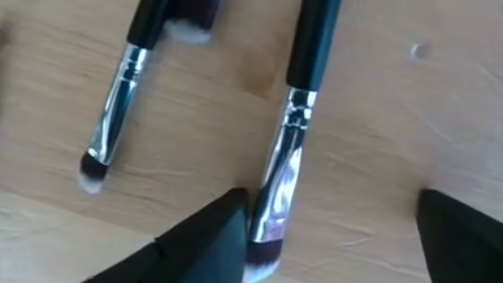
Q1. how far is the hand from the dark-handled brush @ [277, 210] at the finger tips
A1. roughly 0.016 meters

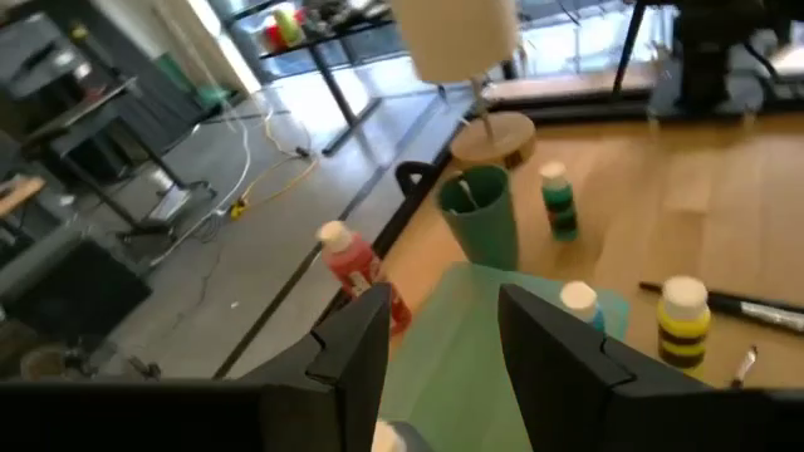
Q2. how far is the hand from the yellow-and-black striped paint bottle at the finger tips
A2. roughly 0.280 meters

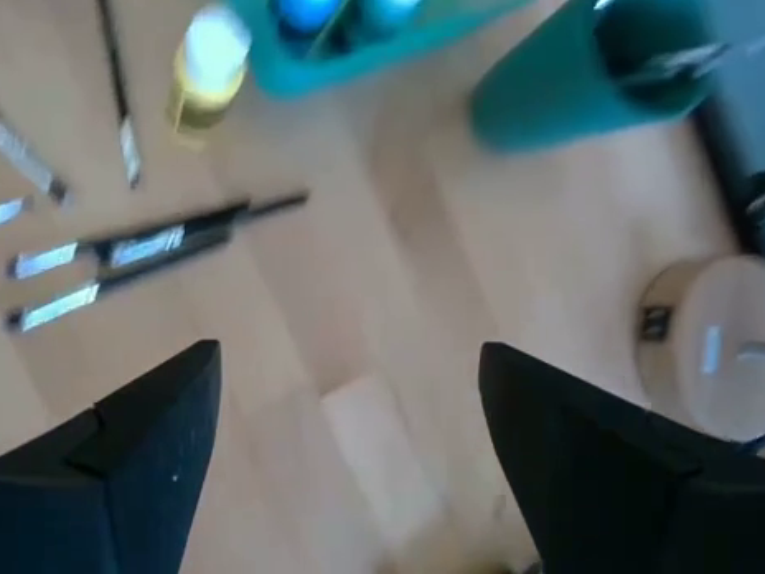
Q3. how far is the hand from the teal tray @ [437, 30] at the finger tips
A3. roughly 0.271 meters

